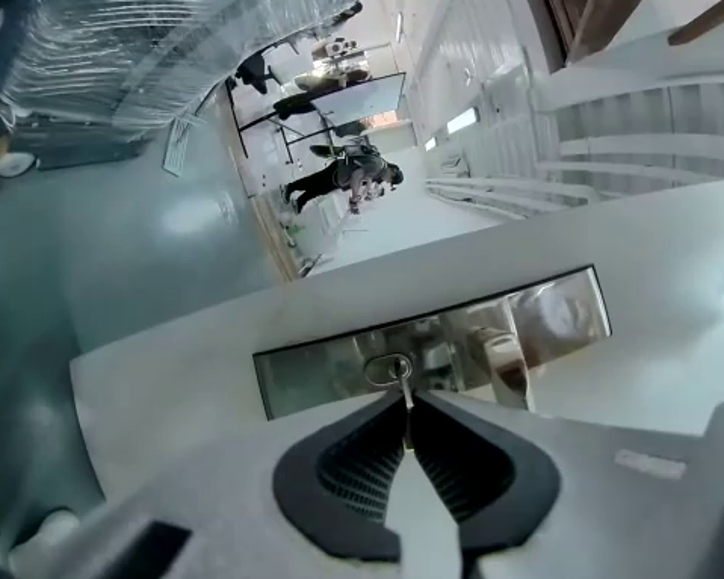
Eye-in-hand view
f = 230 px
the lever handle at 513,360 range from camera: 14.6 centimetres
the steel lock plate at 334,360 range from camera: 17.4 centimetres
the surface at 550,383 range from camera: 14.4 centimetres
the surface at 605,310 range from camera: 14.2 centimetres
the surface at 445,484 range from camera: 7.8 centimetres
the surface at 537,268 range from camera: 15.9 centimetres
